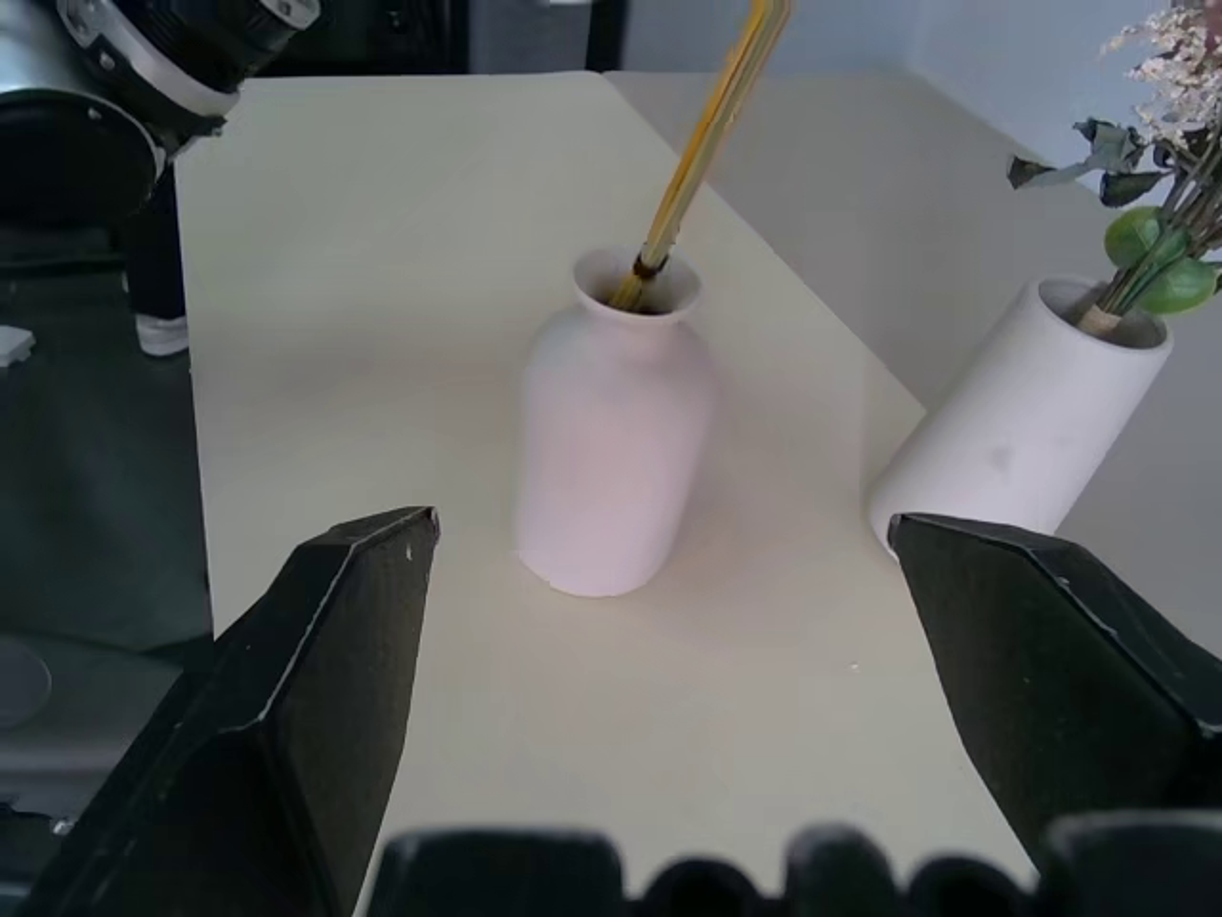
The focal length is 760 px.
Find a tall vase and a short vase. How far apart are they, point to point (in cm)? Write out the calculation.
Tall vase: pixel (1011, 421), depth ≈ 30.1 cm
Short vase: pixel (608, 461), depth ≈ 27.4 cm
Offset across the image ≈ 16.2 cm
Depth offset = 30.1 - 27.4 = 2.7 cm
Total distance = √(offset across the image² + depth offset²) = √(16.2² + 2.7²) = 16.4 cm
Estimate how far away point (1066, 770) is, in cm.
7.0
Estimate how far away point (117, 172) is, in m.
0.273
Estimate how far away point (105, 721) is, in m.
0.416
